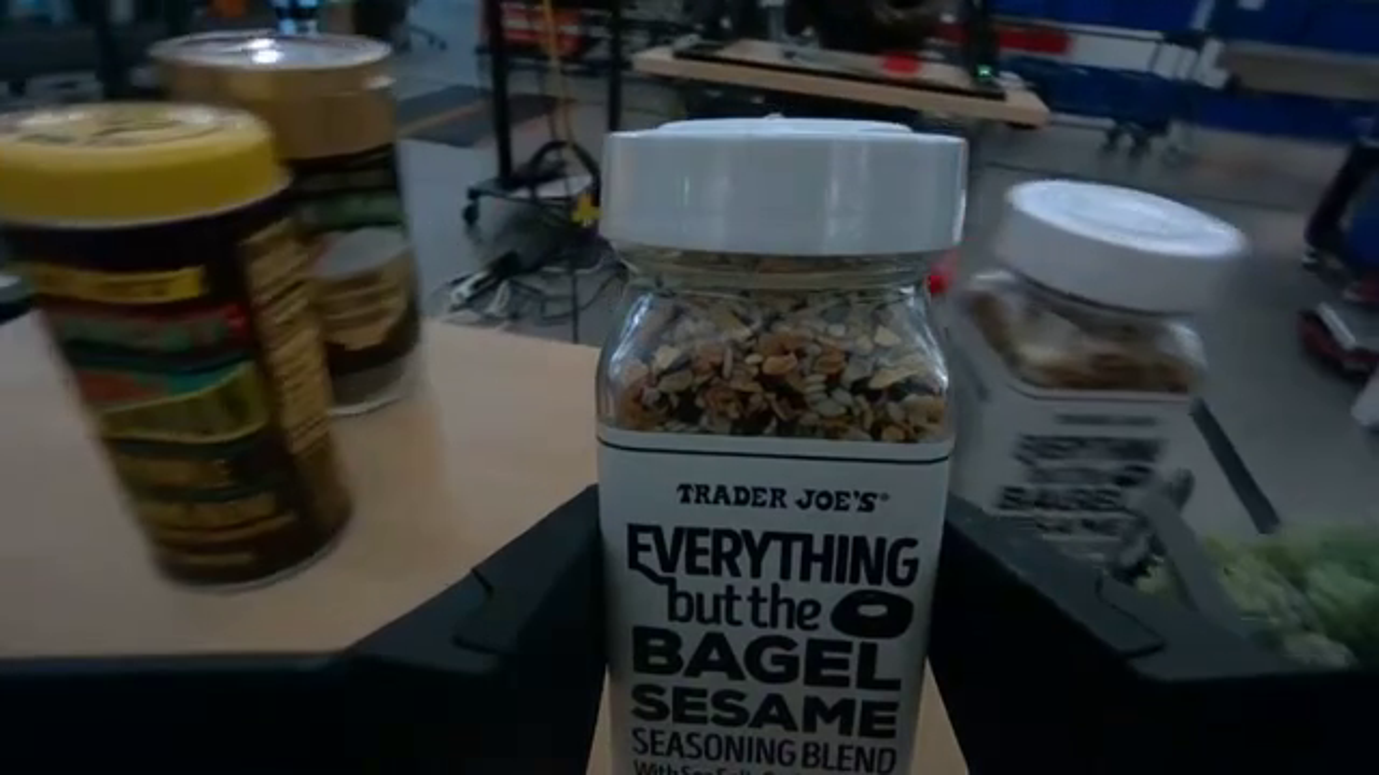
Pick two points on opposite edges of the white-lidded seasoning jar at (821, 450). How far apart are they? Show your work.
Actual size ~ 3.9 cm
Edges: (599, 441), (948, 456)
Size in pixels = sqrt((948 - 599)**2 + (456 - 441)**2) = 349 px
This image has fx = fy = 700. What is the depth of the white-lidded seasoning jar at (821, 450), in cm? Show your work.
Distance from the camera = focal length * actual size / size in pixels = 700 * 3.9 / 349 = 7.8 cm
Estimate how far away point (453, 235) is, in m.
2.769
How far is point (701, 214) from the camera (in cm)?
7.0
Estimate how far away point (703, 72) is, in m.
2.183
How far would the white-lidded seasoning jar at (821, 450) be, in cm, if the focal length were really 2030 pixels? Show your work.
Distance from the camera = focal length * actual size / size in pixels = 2030 * 3.9 / 349 = 22.7 cm
